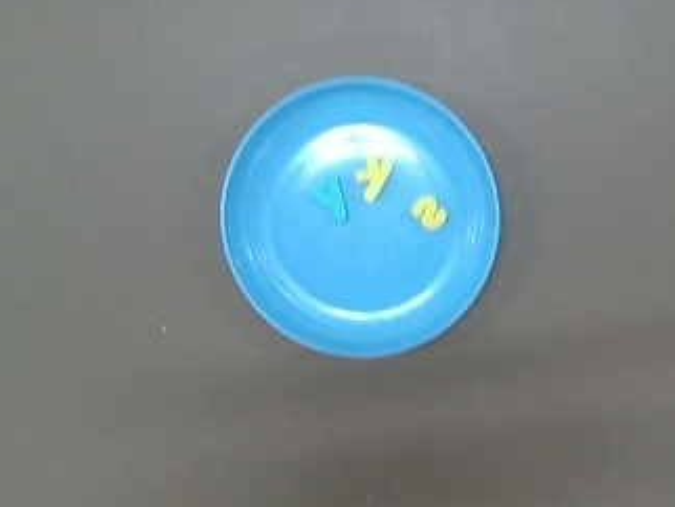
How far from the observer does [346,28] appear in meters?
0.591

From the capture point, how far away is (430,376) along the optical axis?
23.92 inches

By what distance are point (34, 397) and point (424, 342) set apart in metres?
0.298

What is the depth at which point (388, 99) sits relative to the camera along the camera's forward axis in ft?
1.898

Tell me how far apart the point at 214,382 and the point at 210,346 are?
0.027 meters

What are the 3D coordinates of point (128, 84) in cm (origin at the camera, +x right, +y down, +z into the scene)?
(-14.8, -12.1, 61.2)

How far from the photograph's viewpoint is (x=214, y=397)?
24.68 inches

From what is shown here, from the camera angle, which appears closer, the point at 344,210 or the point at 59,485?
the point at 344,210

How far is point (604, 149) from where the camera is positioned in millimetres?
579

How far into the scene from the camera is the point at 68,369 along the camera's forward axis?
0.637m

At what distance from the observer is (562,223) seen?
1.925 feet

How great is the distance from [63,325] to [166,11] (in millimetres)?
243

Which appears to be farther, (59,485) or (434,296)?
(59,485)

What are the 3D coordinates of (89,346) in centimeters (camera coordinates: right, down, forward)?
(-18.4, 7.1, 63.4)

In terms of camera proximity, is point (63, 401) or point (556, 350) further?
point (63, 401)

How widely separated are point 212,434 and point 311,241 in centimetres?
16.8

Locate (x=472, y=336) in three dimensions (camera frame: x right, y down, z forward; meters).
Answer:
(0.102, 0.062, 0.601)

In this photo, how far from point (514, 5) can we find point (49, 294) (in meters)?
0.402

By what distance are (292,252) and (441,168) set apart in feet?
0.408

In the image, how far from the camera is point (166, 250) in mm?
620

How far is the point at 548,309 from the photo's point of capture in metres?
0.593
